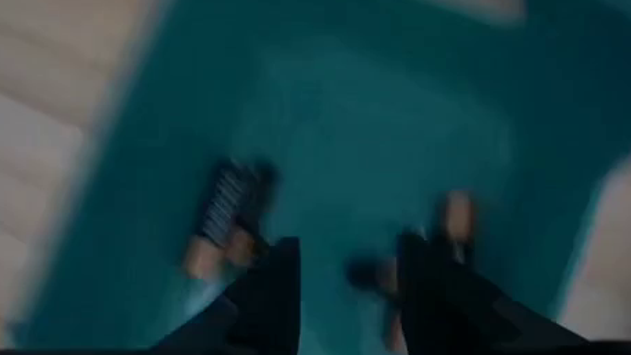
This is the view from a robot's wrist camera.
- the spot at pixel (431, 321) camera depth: 79 mm
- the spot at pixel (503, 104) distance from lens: 183 mm
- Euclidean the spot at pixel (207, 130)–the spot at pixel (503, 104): 118 mm
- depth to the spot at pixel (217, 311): 68 mm
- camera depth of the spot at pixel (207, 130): 174 mm
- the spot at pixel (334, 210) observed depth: 190 mm
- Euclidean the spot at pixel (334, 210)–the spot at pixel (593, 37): 107 mm
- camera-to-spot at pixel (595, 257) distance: 190 mm
